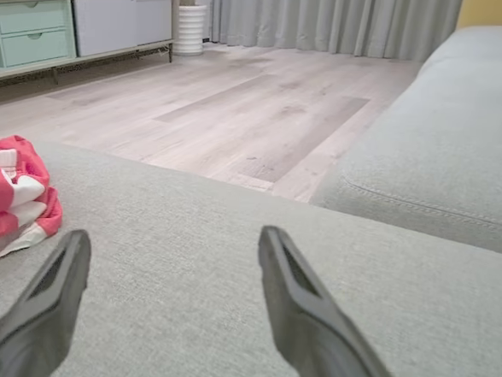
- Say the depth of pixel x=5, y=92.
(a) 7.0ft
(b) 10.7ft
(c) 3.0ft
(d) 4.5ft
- a
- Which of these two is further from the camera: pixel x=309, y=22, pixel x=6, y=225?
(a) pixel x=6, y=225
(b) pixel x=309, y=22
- b
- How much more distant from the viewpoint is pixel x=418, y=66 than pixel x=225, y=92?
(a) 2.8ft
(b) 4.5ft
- a
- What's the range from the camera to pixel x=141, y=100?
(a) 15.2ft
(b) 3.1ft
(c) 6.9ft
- c
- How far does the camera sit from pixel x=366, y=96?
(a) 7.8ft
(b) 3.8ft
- a
